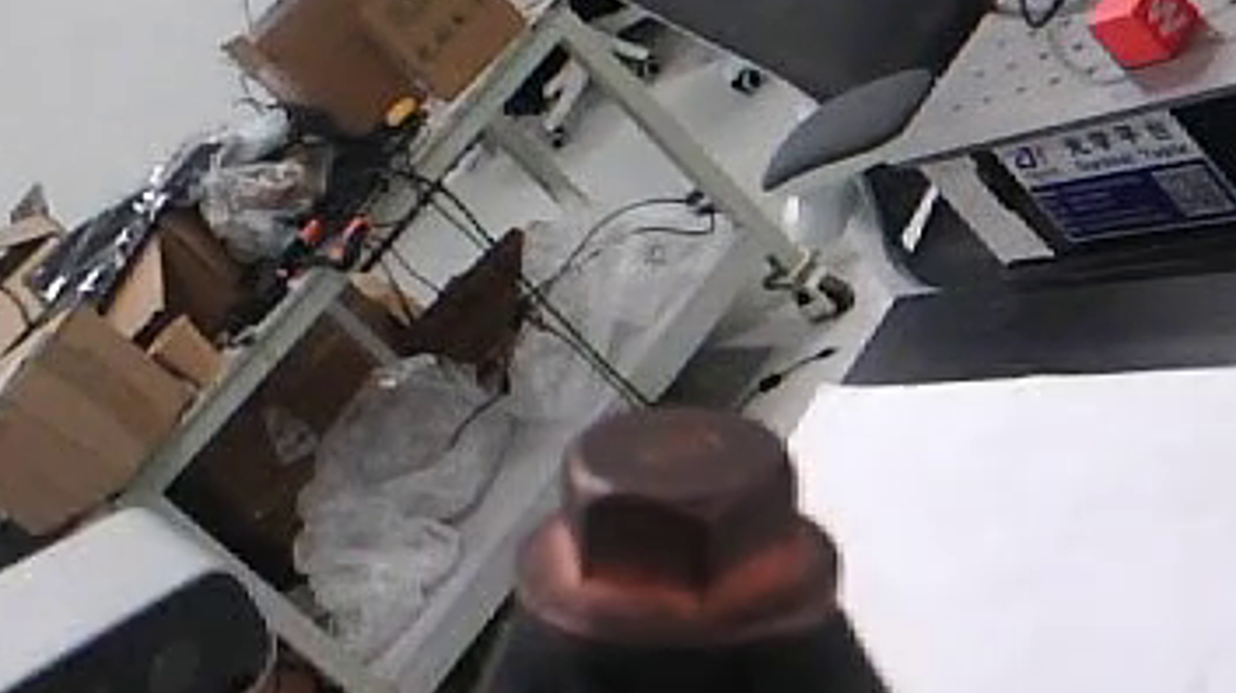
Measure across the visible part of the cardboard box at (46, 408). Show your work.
Real size ≈ 22.9 cm
Edge pixels: (1, 366), (124, 480)
Size in the image = √((124 - 1)² + (480 - 366)²) = 168 px
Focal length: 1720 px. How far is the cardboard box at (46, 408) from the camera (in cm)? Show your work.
Distance from the camera = focal length · real size / size in the image = 1720 · 22.9 / 168 = 234.5 cm
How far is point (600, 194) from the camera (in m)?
3.81
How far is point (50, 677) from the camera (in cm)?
19.9
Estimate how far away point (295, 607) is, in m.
2.79
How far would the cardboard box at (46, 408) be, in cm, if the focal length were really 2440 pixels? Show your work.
Distance from the camera = focal length · real size / size in the image = 2440 · 22.9 / 168 = 332.6 cm
